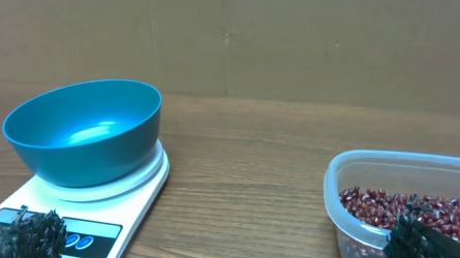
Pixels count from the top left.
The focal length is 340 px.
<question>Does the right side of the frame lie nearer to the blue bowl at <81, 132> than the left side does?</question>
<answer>No</answer>
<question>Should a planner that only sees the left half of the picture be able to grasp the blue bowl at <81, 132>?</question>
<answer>Yes</answer>
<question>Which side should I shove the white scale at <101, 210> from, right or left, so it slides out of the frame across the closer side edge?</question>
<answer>Right</answer>
